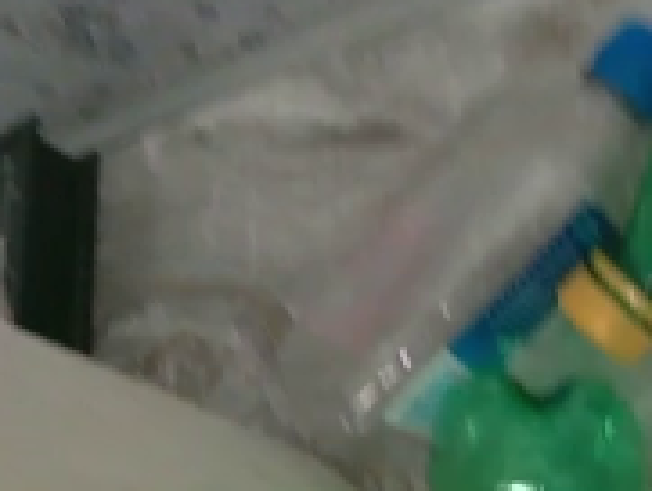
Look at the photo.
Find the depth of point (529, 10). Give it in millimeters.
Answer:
359
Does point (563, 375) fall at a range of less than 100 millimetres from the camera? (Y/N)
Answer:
N.
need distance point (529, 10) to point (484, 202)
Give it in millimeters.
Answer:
108
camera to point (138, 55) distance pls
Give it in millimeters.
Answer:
484
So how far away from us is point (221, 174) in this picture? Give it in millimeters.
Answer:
428
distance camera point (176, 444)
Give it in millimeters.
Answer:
234
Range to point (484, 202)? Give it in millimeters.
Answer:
290
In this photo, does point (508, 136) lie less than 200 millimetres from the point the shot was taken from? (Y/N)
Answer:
N.
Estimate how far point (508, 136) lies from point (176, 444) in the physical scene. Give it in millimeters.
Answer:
150
